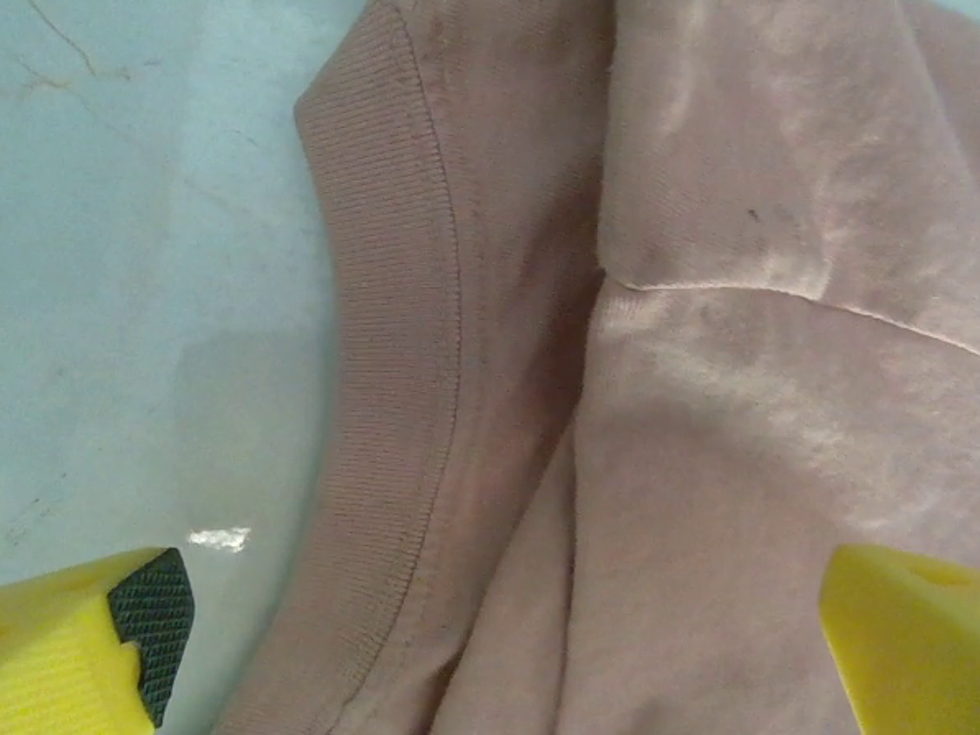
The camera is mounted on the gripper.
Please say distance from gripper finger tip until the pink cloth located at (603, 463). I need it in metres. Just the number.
0.031

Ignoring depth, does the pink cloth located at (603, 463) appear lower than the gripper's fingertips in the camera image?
no

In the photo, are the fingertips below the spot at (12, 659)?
no

